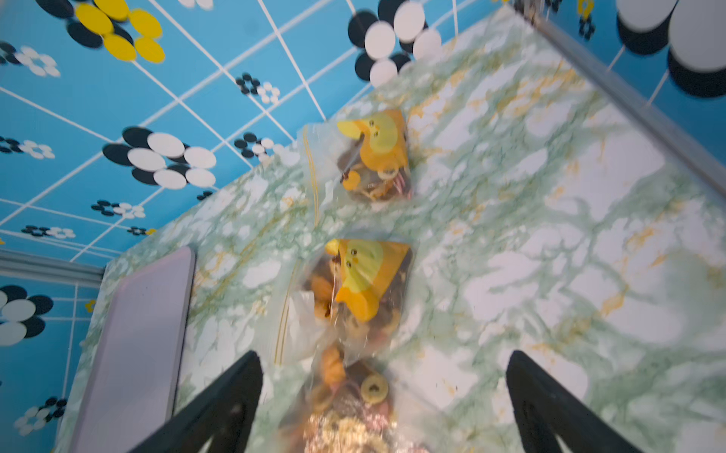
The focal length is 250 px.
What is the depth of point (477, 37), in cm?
42.4
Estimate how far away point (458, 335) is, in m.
0.277
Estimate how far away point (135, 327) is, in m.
0.508
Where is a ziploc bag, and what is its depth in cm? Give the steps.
Pixel: (354, 153)
Edge pixels: (347, 120), (365, 202)
Size in pixels = sqrt((365 - 347)^2 + (202 - 120)^2) = 84 px
Physical size ≈ 12.4 cm
Depth = focal length * physical size / size in pixels = 250 * 12.4 / 84 = 36.9 cm
